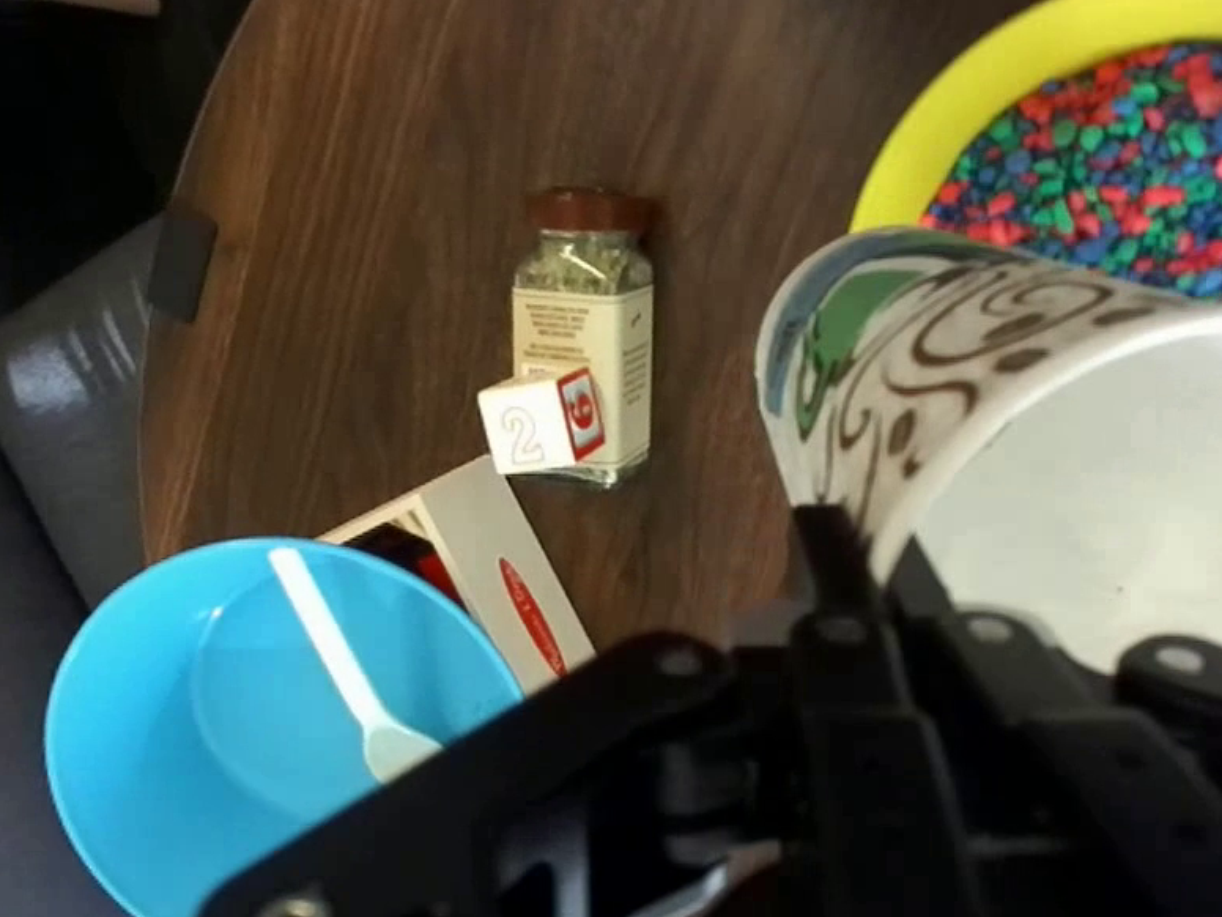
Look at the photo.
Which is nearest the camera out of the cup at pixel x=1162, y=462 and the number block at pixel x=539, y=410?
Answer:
the cup
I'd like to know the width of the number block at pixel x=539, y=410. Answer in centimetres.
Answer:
about 3.9 centimetres
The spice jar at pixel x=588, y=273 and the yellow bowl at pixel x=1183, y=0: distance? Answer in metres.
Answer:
about 0.198 metres
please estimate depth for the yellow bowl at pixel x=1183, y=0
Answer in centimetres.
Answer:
about 31.3 centimetres
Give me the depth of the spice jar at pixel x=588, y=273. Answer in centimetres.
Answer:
about 40.6 centimetres
